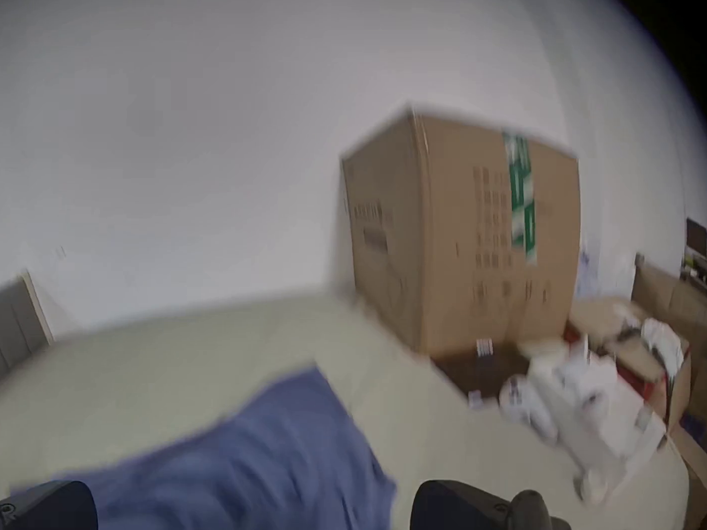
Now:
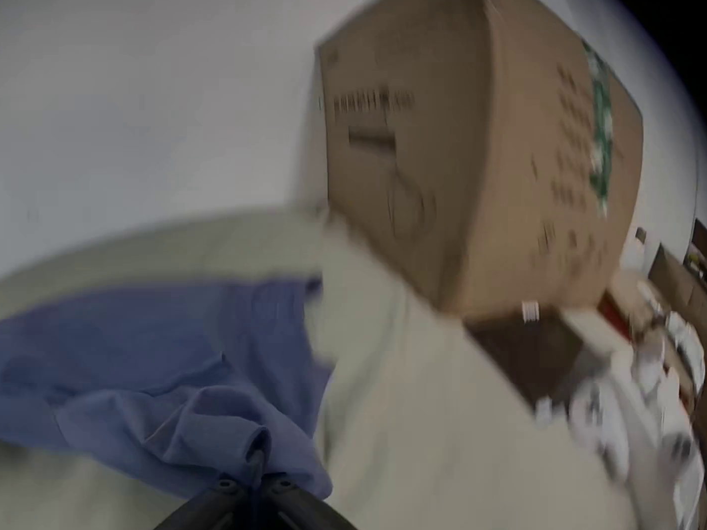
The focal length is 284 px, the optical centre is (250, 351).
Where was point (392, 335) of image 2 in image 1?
[381, 361]
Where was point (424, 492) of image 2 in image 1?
[390, 420]
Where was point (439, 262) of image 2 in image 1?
[411, 320]
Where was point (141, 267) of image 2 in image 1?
[228, 327]
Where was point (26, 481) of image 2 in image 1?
[176, 426]
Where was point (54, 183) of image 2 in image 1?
[151, 259]
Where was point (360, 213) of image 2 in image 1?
[373, 293]
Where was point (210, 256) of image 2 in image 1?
[275, 323]
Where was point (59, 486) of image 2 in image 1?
[202, 425]
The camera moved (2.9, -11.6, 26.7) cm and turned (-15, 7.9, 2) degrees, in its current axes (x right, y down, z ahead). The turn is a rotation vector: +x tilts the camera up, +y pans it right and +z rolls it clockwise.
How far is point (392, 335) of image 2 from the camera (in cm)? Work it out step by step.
In image 1: (381, 361)
Lens distortion: too large to triangulate
Depth by eye ≈ 30.0 cm
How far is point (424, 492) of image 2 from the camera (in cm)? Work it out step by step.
In image 1: (390, 420)
Lens distortion: too large to triangulate
Depth by eye ≈ 17.1 cm
